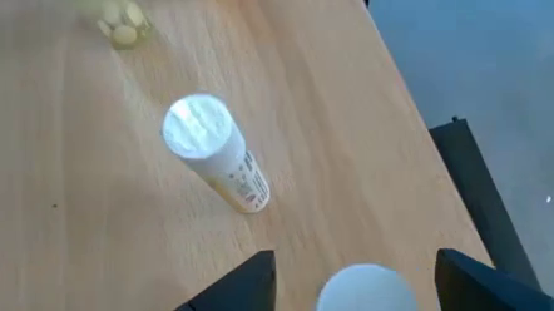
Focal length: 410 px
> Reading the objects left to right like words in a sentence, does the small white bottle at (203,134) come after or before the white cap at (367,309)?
Before.
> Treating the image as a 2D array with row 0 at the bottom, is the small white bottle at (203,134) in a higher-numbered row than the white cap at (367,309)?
Yes.
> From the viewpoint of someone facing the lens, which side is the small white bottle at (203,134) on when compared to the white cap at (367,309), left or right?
Right.
